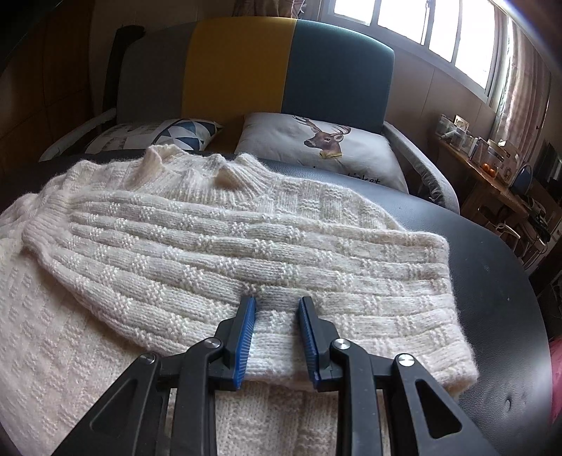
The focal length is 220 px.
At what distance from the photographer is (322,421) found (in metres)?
0.082

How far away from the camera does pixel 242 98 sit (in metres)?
0.615

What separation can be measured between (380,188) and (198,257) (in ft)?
0.812

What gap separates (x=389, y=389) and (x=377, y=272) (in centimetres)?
9.0

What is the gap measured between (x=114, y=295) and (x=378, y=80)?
2.878ft

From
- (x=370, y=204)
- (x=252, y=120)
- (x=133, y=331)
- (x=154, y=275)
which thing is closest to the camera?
(x=133, y=331)

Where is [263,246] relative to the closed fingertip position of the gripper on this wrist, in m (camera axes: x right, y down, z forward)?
(-0.010, -0.035, 0.009)

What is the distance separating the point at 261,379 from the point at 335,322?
2.02 inches

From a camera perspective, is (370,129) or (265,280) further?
(370,129)

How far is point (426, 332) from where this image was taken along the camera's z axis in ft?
0.340

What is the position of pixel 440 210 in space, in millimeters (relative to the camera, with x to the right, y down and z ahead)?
(254, -52, 258)

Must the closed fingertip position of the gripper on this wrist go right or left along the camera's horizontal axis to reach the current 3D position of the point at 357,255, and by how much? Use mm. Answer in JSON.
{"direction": "right", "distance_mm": 57}

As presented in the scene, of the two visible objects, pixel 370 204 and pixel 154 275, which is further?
pixel 370 204

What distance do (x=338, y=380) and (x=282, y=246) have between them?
91 millimetres

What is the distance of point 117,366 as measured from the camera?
85mm

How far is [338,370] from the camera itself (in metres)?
0.068

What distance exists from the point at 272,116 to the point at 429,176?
471 mm

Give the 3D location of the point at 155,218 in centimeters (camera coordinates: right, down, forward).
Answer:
(-9.3, -2.0, 14.6)

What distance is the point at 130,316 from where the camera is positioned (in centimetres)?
9.6

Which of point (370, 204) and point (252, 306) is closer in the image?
point (252, 306)

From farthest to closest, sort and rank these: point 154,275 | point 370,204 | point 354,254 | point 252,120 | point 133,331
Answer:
point 252,120 → point 370,204 → point 354,254 → point 154,275 → point 133,331

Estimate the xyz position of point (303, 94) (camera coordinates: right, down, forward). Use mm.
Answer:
(91, -506, 595)

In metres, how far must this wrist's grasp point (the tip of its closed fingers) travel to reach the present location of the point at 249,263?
0.030

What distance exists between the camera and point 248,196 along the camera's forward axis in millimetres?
179

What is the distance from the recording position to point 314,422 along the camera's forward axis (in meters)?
0.082

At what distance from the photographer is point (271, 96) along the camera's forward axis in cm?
60.6

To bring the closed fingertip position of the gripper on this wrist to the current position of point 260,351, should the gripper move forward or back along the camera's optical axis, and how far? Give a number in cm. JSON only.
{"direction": "back", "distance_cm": 3.2}
